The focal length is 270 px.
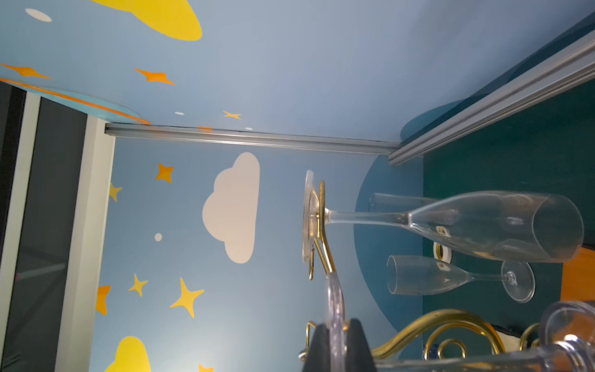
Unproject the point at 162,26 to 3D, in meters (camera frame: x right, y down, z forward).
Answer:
(-0.165, -0.186, 0.364)

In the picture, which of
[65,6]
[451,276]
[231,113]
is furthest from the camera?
[231,113]

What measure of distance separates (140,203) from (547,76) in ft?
3.176

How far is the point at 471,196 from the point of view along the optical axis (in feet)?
0.672

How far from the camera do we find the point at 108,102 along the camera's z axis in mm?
685

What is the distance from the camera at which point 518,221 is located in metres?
0.189

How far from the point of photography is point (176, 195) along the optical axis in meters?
0.872

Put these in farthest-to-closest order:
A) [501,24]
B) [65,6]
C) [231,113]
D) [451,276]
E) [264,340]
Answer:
[264,340], [231,113], [451,276], [65,6], [501,24]

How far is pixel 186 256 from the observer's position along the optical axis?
2.817 feet

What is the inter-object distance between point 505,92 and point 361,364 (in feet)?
1.385

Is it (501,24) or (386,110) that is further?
(386,110)

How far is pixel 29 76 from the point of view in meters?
0.564

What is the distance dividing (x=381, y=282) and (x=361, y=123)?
1.507 ft

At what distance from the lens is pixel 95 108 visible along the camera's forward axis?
0.747 meters

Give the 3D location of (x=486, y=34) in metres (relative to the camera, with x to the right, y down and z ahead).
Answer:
(0.239, -0.177, 0.315)

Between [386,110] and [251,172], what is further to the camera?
[251,172]

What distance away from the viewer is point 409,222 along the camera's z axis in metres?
0.215

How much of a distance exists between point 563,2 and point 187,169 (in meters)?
0.878

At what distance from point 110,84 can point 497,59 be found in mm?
679

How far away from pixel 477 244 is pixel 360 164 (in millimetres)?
657

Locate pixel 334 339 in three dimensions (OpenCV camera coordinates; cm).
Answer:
(1.2, 4.5, 8.6)

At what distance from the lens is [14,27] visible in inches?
15.77

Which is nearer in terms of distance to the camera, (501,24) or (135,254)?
(501,24)
